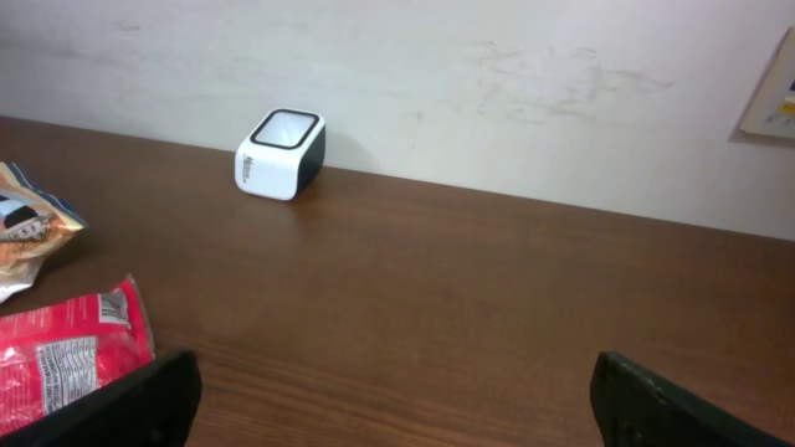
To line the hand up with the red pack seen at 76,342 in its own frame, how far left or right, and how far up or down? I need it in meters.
0.198 to the left / 0.100 down
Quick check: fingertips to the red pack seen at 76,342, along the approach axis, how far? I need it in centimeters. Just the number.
12.1
